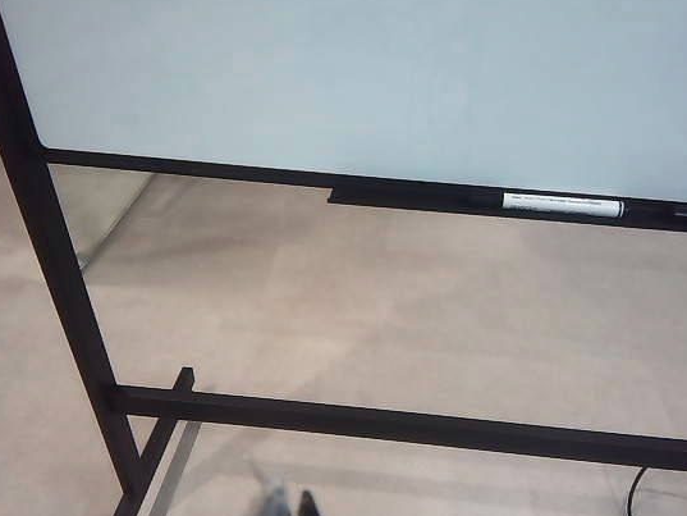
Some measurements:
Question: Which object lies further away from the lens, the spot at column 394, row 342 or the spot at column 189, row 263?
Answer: Probably the spot at column 189, row 263.

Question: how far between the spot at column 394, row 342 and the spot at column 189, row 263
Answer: They're about 2.1 feet apart.

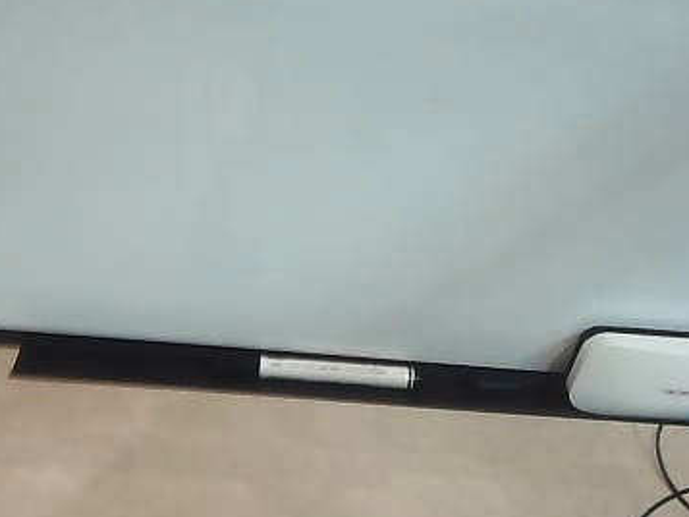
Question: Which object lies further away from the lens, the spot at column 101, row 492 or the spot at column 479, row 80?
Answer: Probably the spot at column 101, row 492.

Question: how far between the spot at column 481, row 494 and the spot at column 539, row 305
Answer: They're about 3.0 feet apart.

